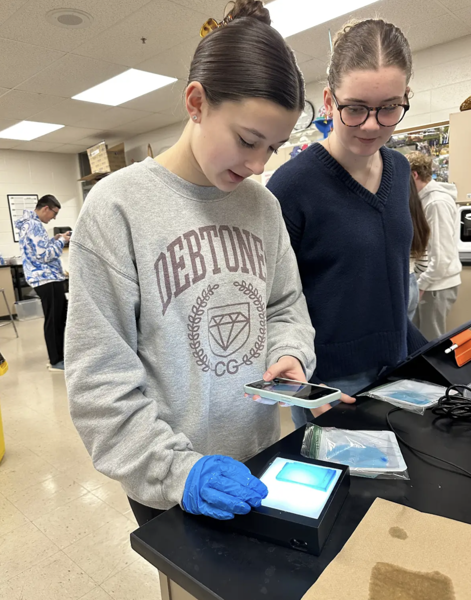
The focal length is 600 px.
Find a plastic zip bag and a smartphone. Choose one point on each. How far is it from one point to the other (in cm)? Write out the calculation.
Plastic zip bag: pixel (356, 450), depth ≈ 95.0 cm
Smartphone: pixel (293, 392), depth ≈ 92.8 cm
Gap in the image plane ≈ 13.9 cm
Depth gap = 95.0 - 92.8 = 2.2 cm
Total distance = √(gap in the image plane² + depth gap²) = √(13.9² + 2.2²) = 14.1 cm
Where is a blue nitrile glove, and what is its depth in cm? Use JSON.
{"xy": [221, 488], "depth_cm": 80.3}
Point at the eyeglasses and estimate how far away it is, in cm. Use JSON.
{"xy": [365, 111], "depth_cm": 115.4}
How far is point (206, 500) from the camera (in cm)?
81.3
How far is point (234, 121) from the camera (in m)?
0.925
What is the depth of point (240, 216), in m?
1.080
